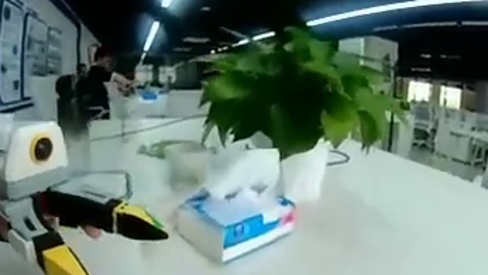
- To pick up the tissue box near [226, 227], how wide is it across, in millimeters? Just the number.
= 80
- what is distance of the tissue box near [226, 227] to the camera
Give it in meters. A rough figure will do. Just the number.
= 0.34
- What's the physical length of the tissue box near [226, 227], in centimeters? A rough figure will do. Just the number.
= 16
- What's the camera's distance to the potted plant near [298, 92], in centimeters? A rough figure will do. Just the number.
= 45
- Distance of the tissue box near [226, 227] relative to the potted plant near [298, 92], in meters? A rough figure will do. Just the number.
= 0.24
